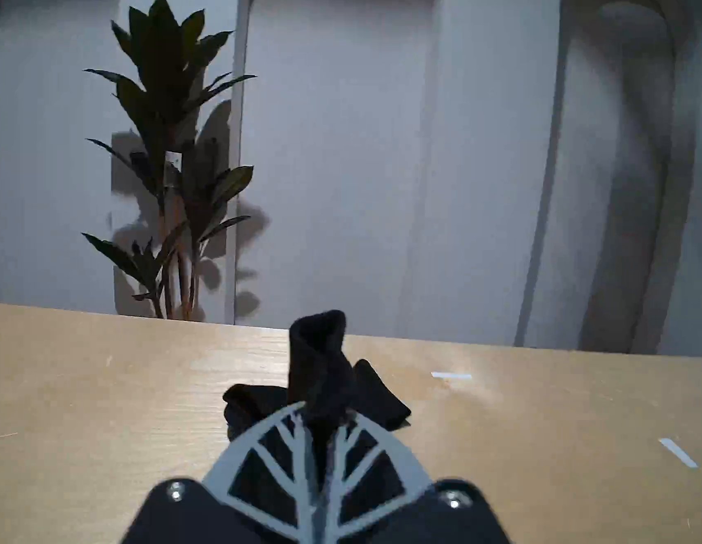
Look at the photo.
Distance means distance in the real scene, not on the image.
distance pixel (113, 500) to pixel (13, 318): 39.0 cm
pixel (311, 196) to pixel (21, 159) straight line: 141.1 cm
pixel (13, 318) or pixel (21, 159) farther away: Pixel (21, 159)
d(pixel (178, 455), pixel (618, 377)): 48.4 cm
pixel (618, 377) distance from lens: 45.4 cm
more distant: pixel (311, 196) or pixel (178, 455): Pixel (311, 196)
